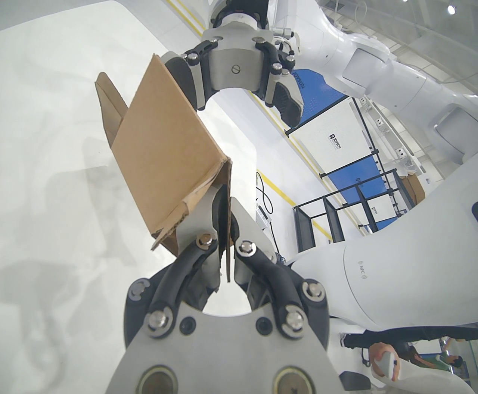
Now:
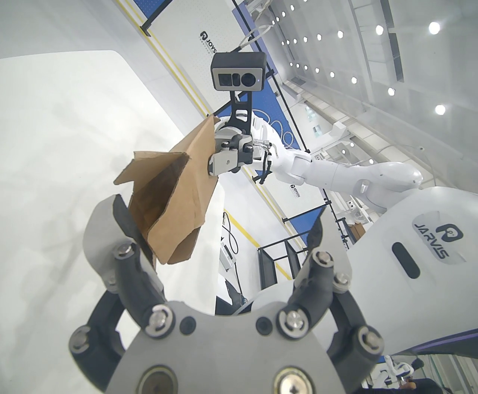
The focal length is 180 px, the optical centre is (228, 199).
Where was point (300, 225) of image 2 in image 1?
[340, 180]
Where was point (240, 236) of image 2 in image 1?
[274, 196]
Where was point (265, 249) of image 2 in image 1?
[301, 207]
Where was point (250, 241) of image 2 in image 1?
[285, 200]
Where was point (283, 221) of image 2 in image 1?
[321, 176]
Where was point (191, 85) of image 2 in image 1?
hidden
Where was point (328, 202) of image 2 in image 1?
[375, 151]
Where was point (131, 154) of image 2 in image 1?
hidden
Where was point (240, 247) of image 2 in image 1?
[275, 207]
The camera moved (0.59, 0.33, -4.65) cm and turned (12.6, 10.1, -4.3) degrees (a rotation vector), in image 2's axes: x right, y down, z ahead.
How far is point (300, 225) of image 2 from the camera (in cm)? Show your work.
In image 1: (340, 180)
Lens distortion: small
Without the rotation = (340, 180) rotated by (-12.6, -10.1, 4.3) degrees = (300, 226)
Shift in y = 226 − 225 = 1 px, too small to triangulate
Depth ≈ 406.9 cm
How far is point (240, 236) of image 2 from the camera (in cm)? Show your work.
In image 1: (274, 196)
Lens distortion: small
Without the rotation = (274, 196) rotated by (-12.6, -10.1, 4.3) degrees = (240, 238)
Shift in y = 238 − 236 = 2 px, too small to triangulate
Depth ≈ 209.8 cm
